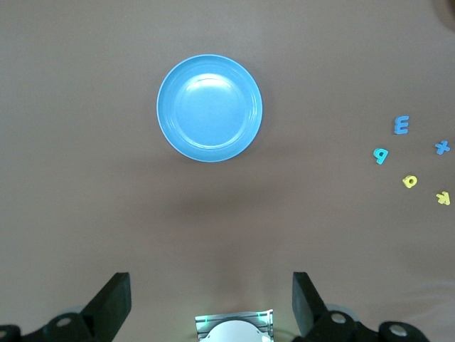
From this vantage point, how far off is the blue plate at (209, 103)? 52.8 centimetres
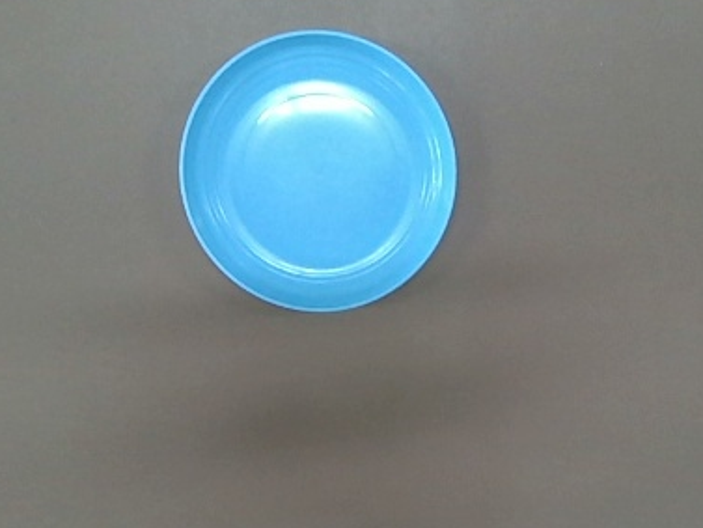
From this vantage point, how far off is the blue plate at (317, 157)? 52.9 centimetres
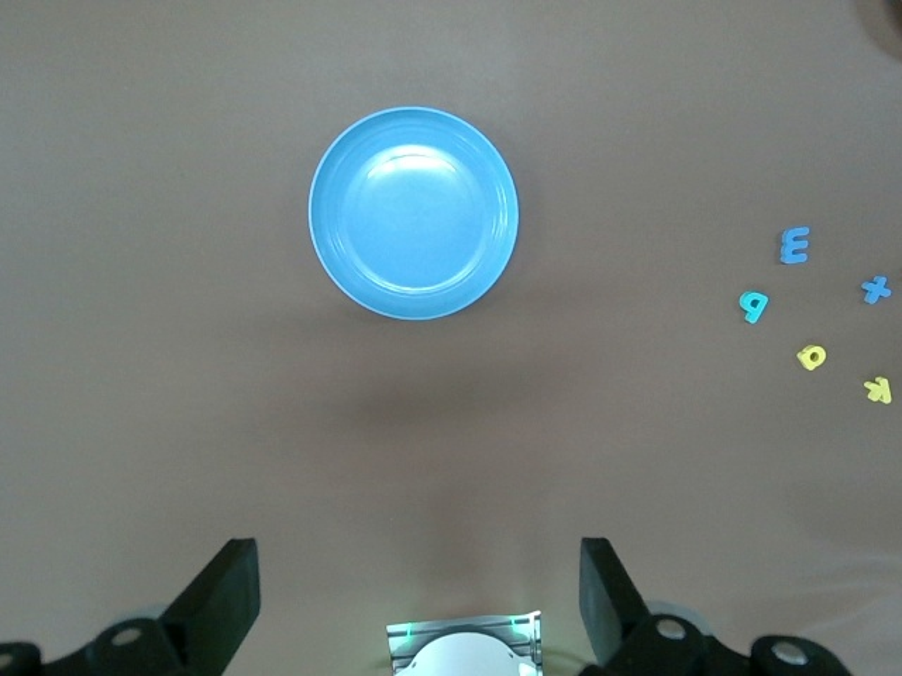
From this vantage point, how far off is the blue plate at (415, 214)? 53.1 centimetres
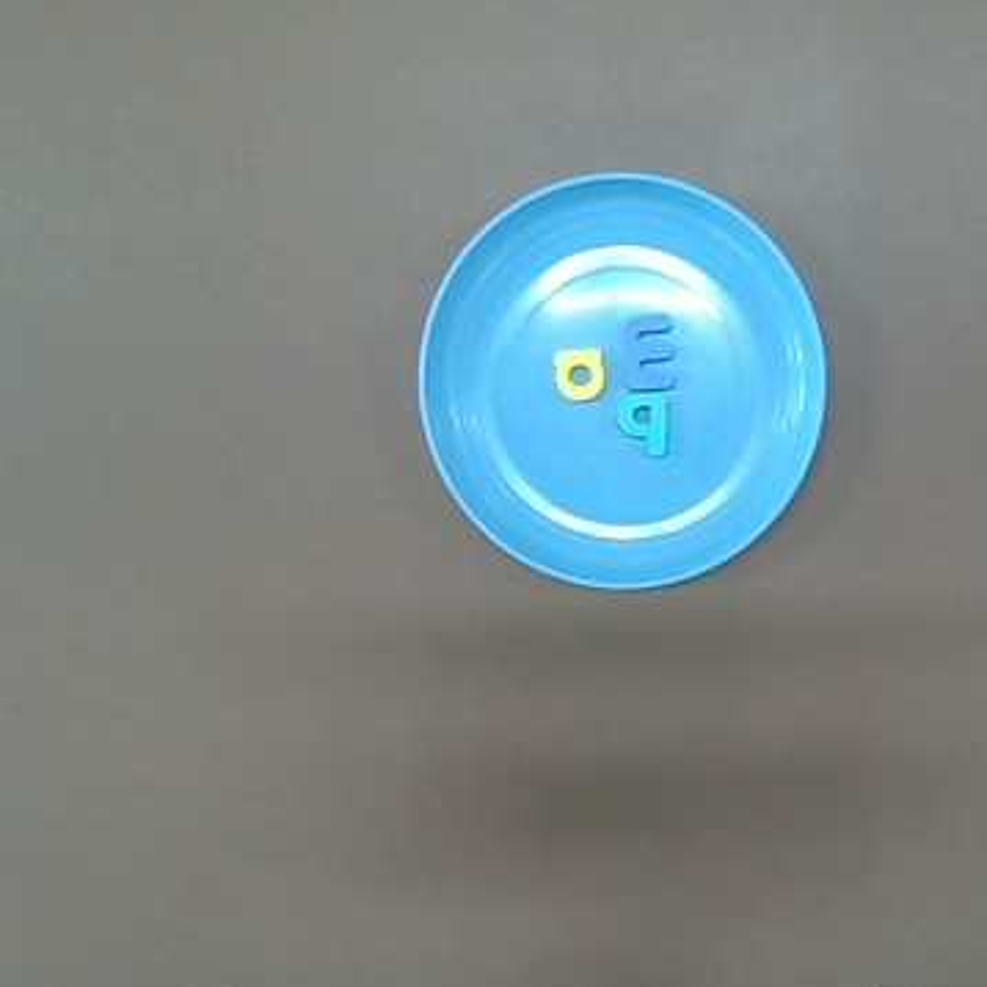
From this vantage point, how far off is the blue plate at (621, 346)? 52.8 centimetres
